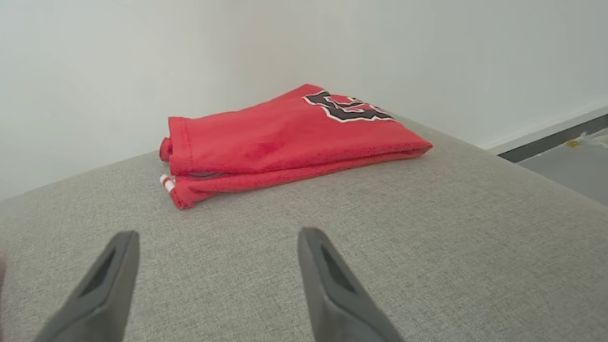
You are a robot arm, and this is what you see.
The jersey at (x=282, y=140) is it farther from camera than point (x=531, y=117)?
No.
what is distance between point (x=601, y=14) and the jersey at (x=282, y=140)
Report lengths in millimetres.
859 millimetres.
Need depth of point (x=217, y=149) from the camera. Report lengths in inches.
12.7 inches.
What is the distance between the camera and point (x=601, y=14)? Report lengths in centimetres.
90.3 centimetres.
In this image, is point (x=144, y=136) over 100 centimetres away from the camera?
No.
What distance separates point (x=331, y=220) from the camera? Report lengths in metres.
0.278 metres.
